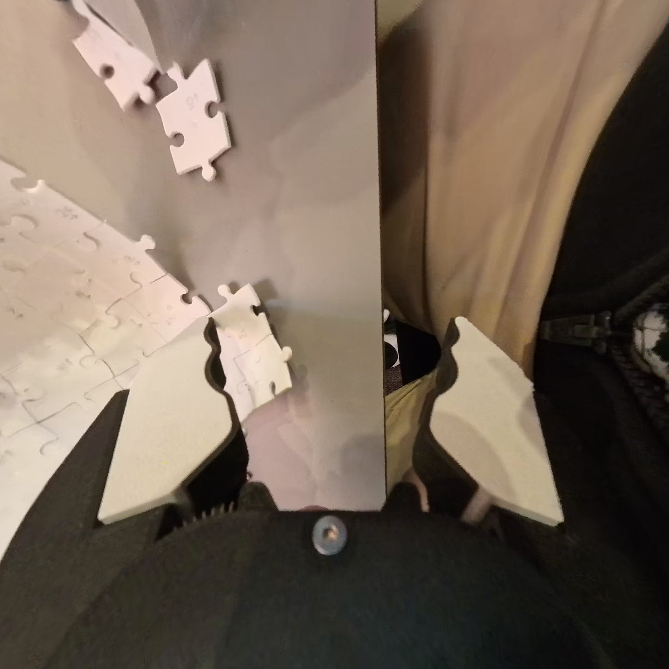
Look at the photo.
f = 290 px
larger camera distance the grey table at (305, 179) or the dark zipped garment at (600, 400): the grey table
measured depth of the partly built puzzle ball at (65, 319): 11.5 centimeters
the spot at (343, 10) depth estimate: 9.8 centimeters
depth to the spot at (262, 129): 11.3 centimeters
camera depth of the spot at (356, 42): 10.0 centimeters
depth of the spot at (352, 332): 13.0 centimeters
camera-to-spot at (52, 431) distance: 11.4 centimeters
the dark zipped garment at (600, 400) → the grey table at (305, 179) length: 12.4 centimeters
